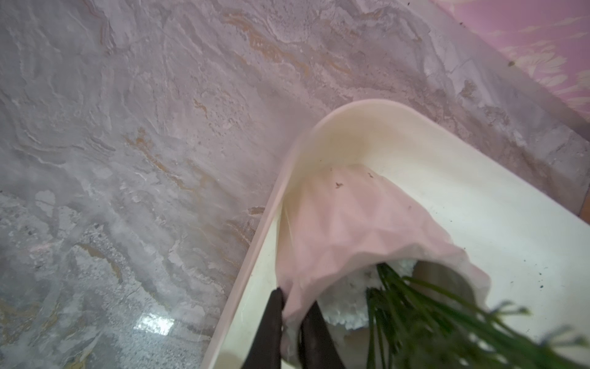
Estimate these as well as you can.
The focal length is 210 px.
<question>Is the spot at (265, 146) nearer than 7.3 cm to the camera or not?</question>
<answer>no</answer>
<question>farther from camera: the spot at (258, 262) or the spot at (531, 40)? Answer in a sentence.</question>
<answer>In terms of distance to the camera, between the spot at (258, 262) and the spot at (531, 40) the larger belongs to the spot at (531, 40).</answer>
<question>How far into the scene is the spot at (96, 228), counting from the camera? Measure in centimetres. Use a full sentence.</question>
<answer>The distance between the camera and the spot at (96, 228) comes out to 14.7 cm.</answer>
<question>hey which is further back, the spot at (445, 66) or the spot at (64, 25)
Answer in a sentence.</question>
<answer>Comparing how far the spot at (445, 66) and the spot at (64, 25) are from the camera, the farther is the spot at (445, 66).</answer>
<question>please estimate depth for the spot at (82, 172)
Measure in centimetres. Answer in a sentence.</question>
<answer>The distance from the camera to the spot at (82, 172) is 14.4 cm.</answer>
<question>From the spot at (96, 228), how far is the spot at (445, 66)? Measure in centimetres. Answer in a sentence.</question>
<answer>Measured point to point, the spot at (96, 228) and the spot at (445, 66) are 32.4 cm apart.</answer>
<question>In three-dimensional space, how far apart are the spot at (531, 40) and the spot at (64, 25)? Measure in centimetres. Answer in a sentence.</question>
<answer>The straight-line distance between the spot at (531, 40) and the spot at (64, 25) is 40.4 cm.</answer>
